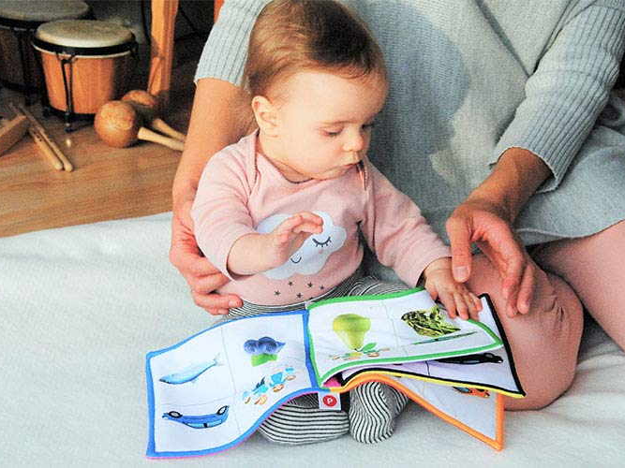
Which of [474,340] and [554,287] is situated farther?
[554,287]

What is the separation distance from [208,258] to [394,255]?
0.26m

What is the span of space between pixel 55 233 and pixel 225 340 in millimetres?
502

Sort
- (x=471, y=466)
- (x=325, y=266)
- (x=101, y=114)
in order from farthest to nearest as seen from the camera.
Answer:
1. (x=101, y=114)
2. (x=325, y=266)
3. (x=471, y=466)

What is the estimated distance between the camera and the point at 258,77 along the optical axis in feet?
3.55

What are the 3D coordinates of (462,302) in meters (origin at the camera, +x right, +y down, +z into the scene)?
(0.19, 0.09, 1.09)

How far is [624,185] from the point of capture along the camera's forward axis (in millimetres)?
1201

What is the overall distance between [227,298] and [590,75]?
2.06 feet

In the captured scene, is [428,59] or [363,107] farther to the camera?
[428,59]

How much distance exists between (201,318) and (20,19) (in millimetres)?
1638

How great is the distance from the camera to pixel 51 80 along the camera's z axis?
8.12 feet

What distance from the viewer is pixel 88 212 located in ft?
6.40

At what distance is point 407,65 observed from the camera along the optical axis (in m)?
1.27

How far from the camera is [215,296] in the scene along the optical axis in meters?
1.14

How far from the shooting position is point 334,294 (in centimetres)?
116

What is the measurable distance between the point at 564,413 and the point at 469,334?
0.17 meters

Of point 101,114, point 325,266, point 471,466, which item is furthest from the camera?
point 101,114

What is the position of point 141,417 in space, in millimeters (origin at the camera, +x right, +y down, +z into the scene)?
(-210, 227, 1055)

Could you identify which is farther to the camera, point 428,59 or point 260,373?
point 428,59

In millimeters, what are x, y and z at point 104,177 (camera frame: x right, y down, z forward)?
(-528, -144, 2171)

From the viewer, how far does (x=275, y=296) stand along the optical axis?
1125 millimetres

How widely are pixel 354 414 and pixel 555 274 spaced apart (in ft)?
1.39

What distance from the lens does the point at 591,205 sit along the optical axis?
3.92ft
